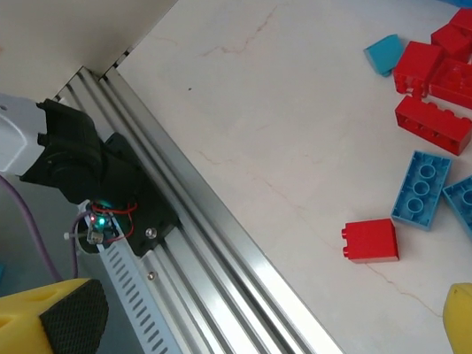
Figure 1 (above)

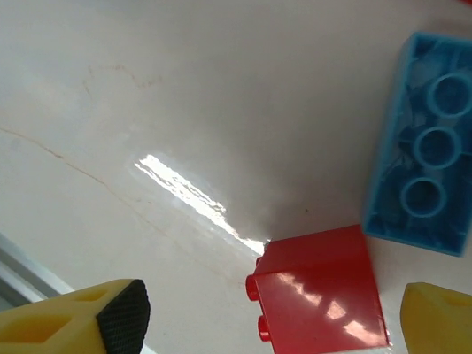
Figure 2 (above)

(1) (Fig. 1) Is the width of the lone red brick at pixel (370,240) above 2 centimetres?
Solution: Yep.
